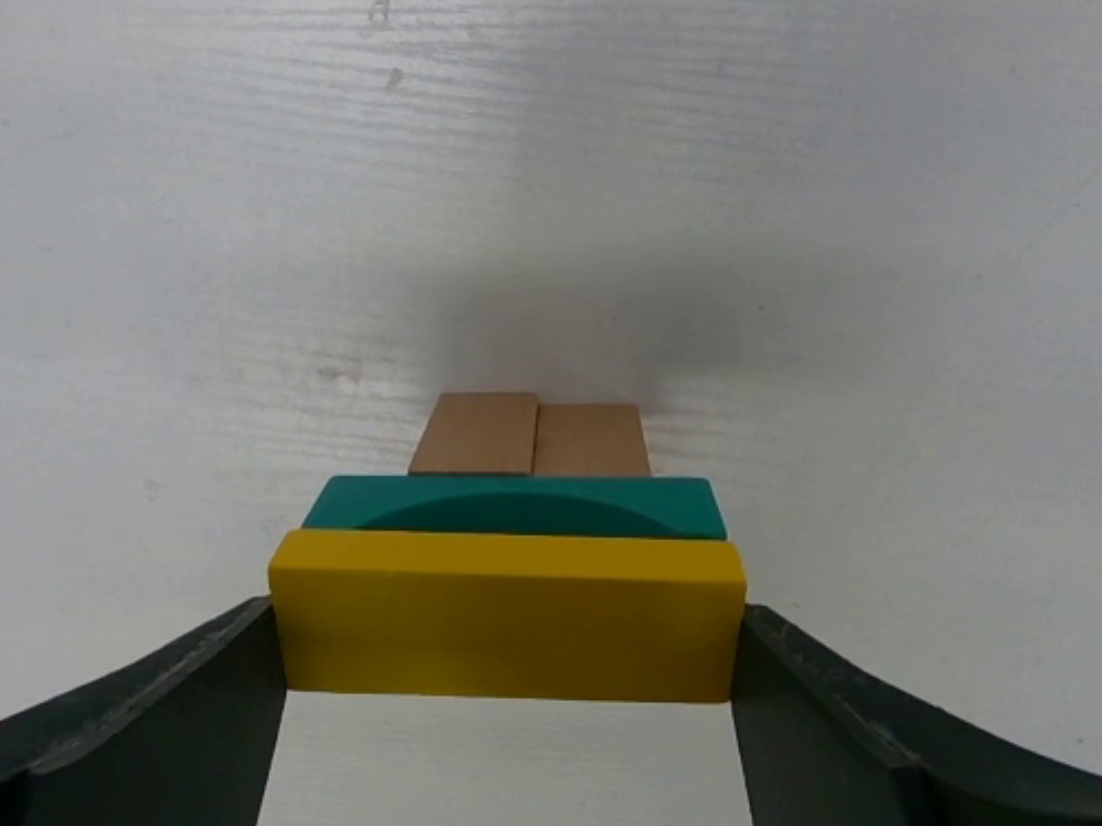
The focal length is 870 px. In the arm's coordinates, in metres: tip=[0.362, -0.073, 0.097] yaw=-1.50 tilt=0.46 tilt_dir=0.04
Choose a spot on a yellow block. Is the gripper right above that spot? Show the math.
Yellow block: pixel (382, 609)
Where the gripper would land: (510, 620)
Error right in the image ≈ -0.020 m
Error up in the image ≈ 0.008 m
Image right, in the arm's axes = (cos(yaw), sin(yaw)) = (cos(-1.50), sin(-1.50)) = (0.071, -0.997)
Image up, in the arm's axes = (-sin(yaw), cos(yaw)) = (0.997, 0.071)
Move = error right × image right + error up × image up = -0.020 × (0.071, -0.997) + 0.008 × (0.997, 0.071) = (0.007, 0.021) m
New position = tip + move = (0.362, -0.073) + (0.007, 0.021) = (0.369, -0.052) m
Length of the move = √(0.007² + 0.021²) = 0.022 m
Lined up (within 0.02 m)? 0.022 ≥ 0.02, so no
